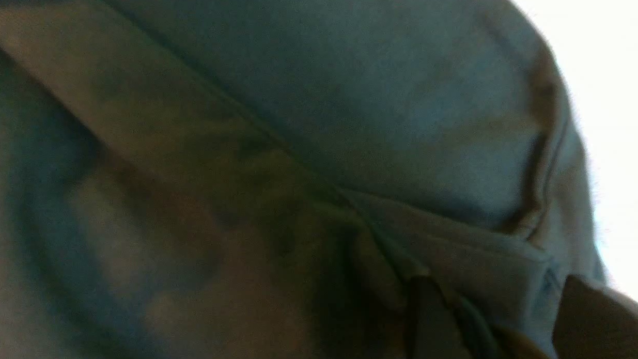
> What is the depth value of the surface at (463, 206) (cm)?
14.9 cm
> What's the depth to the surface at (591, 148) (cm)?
15.6 cm
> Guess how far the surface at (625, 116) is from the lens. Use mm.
157 mm
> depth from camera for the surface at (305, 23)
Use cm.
14.8 cm
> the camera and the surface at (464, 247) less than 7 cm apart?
no
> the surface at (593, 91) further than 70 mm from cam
yes
